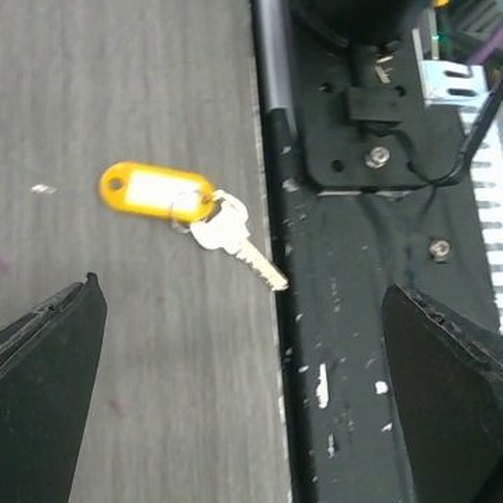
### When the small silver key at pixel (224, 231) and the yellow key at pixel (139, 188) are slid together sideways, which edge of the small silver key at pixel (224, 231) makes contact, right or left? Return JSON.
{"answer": "left"}

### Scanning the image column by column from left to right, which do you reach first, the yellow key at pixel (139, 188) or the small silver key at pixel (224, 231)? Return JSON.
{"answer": "the yellow key"}

